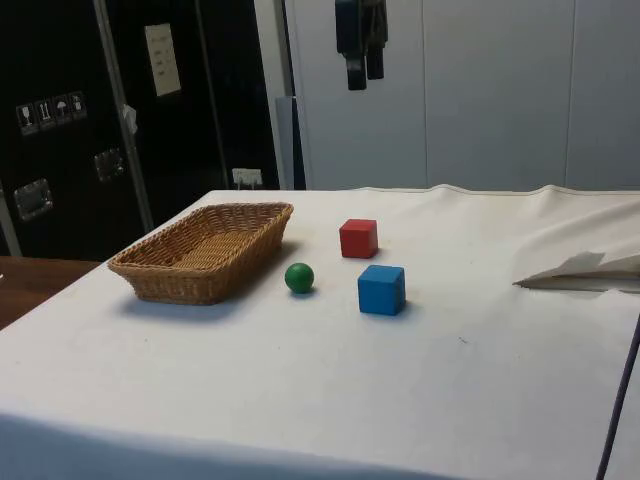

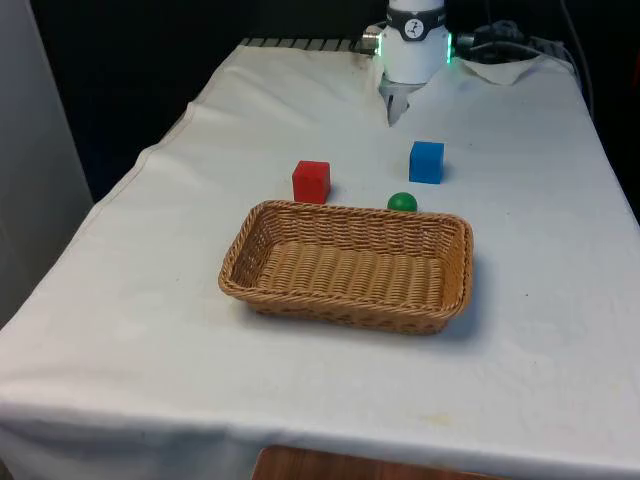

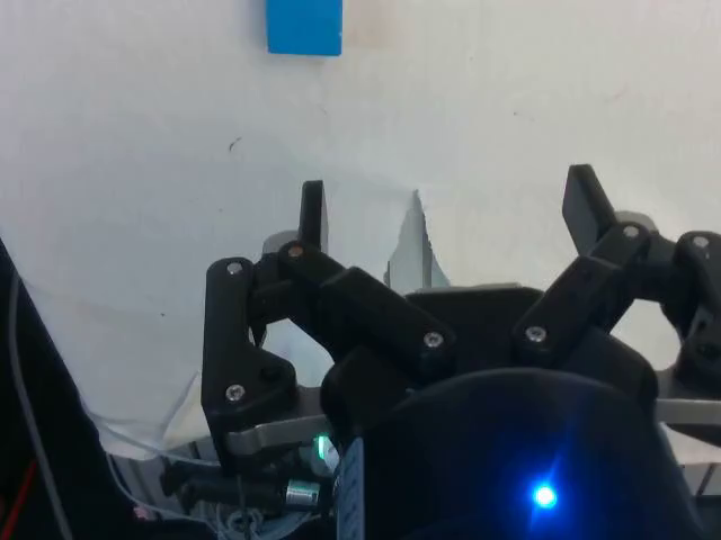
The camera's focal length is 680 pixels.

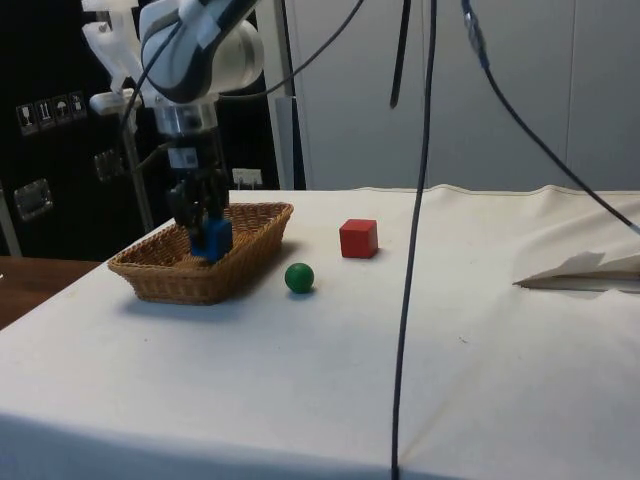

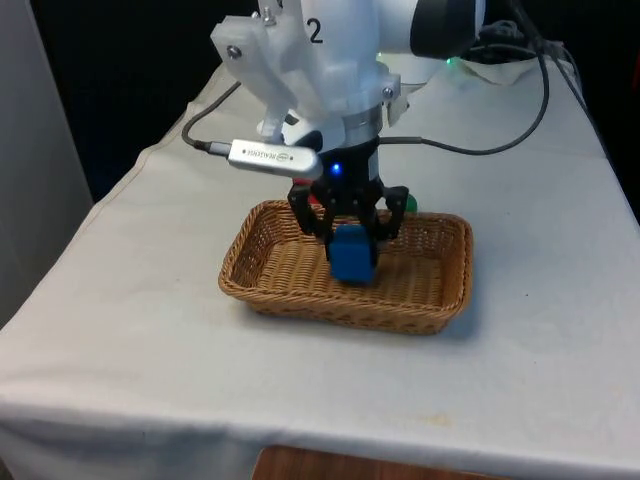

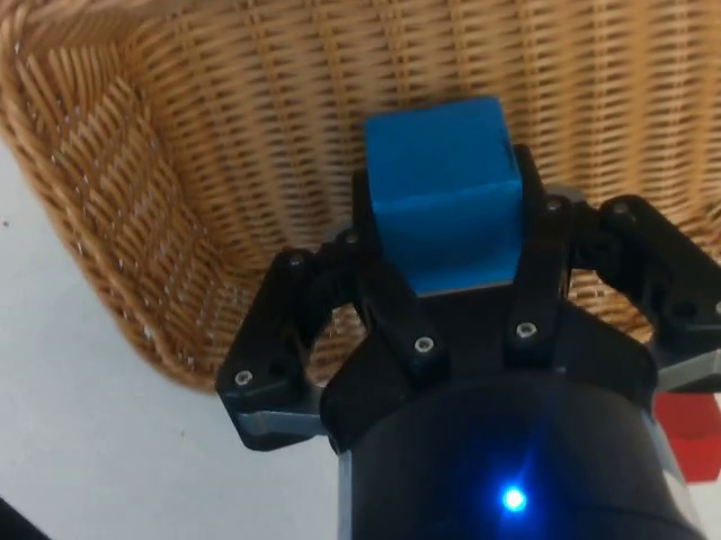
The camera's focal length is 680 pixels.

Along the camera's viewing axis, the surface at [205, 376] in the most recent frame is 31.4 cm out.
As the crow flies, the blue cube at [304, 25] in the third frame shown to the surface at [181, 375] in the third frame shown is 43.3 cm.
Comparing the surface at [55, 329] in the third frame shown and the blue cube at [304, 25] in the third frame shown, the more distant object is the surface at [55, 329] in the third frame shown.
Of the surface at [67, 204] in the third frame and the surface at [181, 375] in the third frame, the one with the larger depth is the surface at [181, 375] in the third frame.
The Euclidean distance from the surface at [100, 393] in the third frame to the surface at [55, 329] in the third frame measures 10.4 cm.
